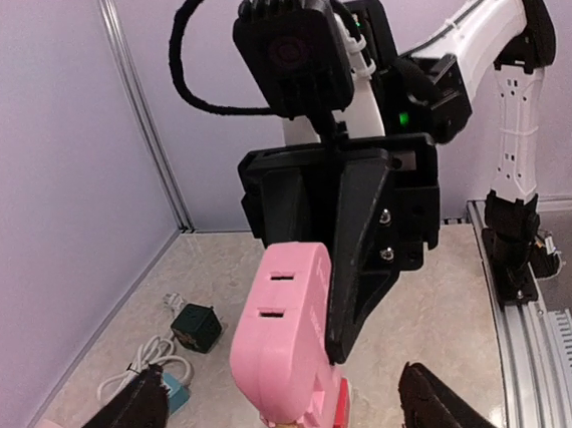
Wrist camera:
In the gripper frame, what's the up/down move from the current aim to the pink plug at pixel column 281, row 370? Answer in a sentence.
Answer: That's 1.9 cm up, gripper frame.
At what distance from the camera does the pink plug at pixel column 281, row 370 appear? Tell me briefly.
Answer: Looks like 7.7 cm.
